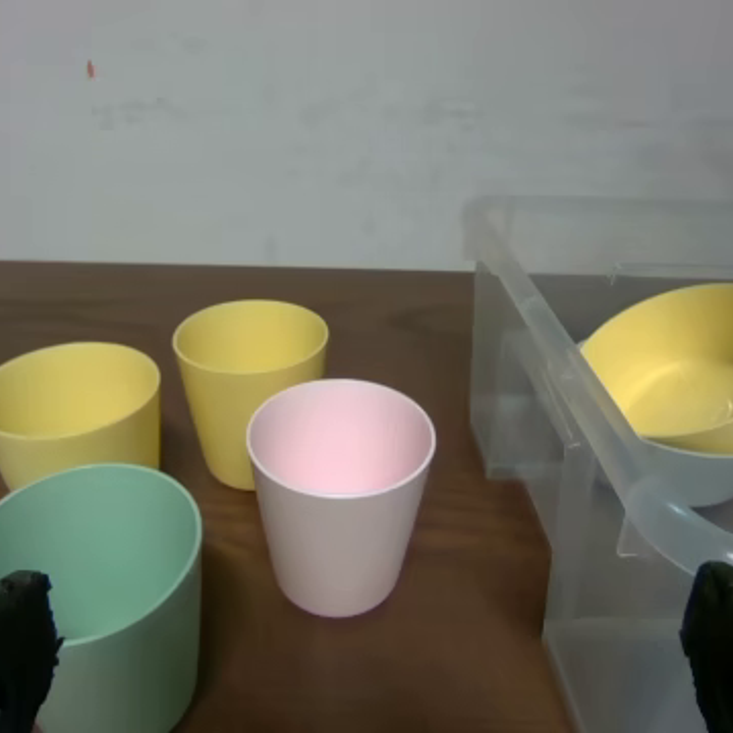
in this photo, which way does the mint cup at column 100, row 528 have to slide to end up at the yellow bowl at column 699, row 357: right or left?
Right
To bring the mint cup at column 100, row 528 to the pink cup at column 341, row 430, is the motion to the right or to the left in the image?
Right
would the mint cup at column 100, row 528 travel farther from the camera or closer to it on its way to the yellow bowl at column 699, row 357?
Farther
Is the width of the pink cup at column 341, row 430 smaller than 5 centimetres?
Nope
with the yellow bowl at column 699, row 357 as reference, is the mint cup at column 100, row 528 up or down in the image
Down
